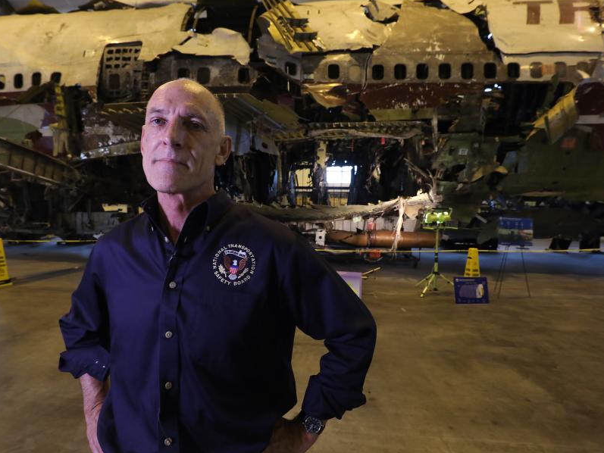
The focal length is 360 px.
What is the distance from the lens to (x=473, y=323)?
16.0ft

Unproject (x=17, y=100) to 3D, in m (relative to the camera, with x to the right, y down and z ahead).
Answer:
(-7.59, -3.36, 9.31)

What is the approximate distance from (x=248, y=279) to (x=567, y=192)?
989cm

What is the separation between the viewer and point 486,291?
567cm

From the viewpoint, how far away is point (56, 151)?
908 centimetres

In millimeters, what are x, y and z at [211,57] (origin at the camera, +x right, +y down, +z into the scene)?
(-2131, -3989, 8415)

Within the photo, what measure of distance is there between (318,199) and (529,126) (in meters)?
5.14

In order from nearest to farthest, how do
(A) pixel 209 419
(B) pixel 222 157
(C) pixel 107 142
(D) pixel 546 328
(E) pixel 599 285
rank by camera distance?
(A) pixel 209 419 → (B) pixel 222 157 → (D) pixel 546 328 → (E) pixel 599 285 → (C) pixel 107 142

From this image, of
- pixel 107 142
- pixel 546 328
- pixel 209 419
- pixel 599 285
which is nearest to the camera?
pixel 209 419

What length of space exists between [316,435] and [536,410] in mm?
2511

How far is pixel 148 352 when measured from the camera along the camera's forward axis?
3.96 feet

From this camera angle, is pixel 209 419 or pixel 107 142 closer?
pixel 209 419

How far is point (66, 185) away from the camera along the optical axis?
9574 mm

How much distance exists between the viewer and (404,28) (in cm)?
835

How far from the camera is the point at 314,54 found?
324 inches

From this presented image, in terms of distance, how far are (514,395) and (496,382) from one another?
223 mm

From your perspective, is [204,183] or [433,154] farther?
[433,154]

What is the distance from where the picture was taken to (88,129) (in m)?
9.08

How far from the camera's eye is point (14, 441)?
2400 millimetres

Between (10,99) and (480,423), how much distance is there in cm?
1226

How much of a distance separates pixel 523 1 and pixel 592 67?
6.72 feet

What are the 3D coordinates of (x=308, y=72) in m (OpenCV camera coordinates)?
(0.14, -3.50, 8.19)

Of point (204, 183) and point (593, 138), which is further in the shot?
point (593, 138)
